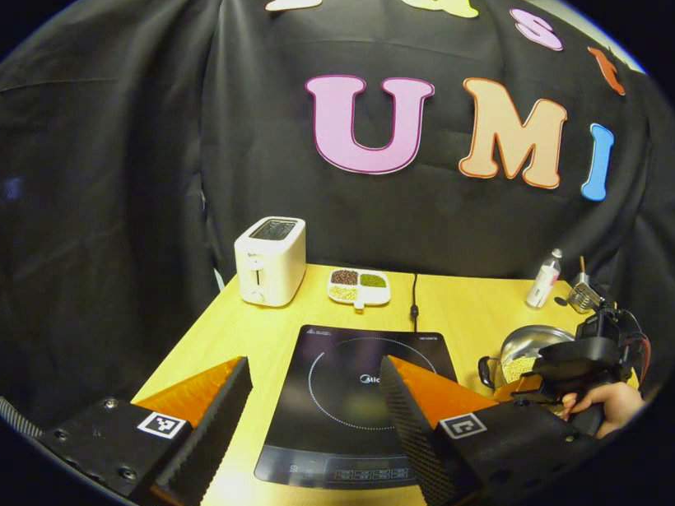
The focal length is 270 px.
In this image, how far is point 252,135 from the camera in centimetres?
60.8

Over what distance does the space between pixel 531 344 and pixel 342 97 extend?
2.469 ft

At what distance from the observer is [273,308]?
1.848ft

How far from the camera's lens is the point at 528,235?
0.626 metres

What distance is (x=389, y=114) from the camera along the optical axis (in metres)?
0.541

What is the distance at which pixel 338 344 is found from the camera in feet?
1.332

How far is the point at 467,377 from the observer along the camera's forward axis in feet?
1.249

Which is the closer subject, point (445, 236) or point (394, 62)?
point (394, 62)

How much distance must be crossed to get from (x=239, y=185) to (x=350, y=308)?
477 millimetres

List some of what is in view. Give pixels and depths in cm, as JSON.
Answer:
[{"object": "pot", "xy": [527, 348], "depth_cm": 39.6}, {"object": "cooktop", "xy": [357, 394], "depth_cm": 31.3}, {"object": "white toaster", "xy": [270, 261], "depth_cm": 51.6}]

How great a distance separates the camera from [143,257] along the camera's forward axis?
1.808ft

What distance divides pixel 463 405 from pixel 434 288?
2.033ft

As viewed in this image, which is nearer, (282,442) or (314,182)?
(282,442)

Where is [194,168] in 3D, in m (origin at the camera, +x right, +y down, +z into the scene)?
(-0.415, -0.283, 0.652)

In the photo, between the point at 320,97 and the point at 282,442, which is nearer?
the point at 282,442

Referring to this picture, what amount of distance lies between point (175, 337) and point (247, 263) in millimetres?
487

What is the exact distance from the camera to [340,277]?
679 mm

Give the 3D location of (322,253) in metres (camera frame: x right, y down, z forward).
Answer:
(-0.043, 0.003, 0.742)
